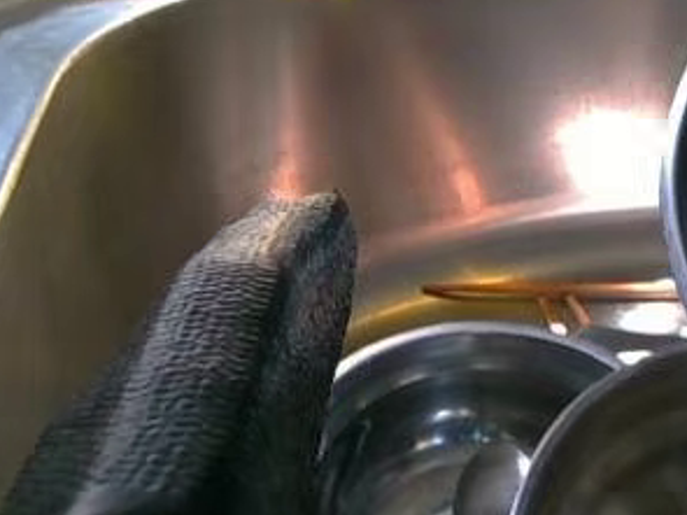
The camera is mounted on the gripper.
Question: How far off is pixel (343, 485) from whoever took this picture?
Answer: 15.0 inches

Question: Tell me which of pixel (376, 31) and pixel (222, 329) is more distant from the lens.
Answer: pixel (376, 31)

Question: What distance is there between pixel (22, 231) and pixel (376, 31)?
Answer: 11.0 inches

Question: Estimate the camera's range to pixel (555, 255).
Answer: 22.4 inches

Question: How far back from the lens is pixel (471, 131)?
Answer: 21.8 inches

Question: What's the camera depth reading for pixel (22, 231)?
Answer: 11.3 inches

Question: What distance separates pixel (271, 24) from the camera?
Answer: 19.4 inches

